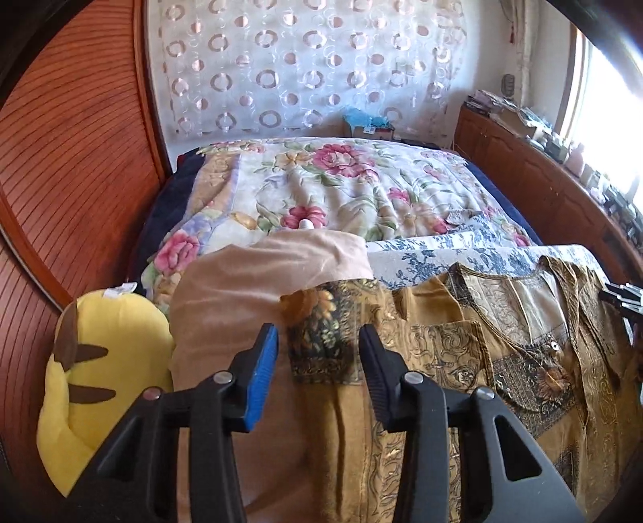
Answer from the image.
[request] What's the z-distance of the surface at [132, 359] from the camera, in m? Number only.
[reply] 0.235
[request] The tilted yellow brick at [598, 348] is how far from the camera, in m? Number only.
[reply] not found
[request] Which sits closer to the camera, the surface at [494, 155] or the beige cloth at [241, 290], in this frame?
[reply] beige cloth at [241, 290]
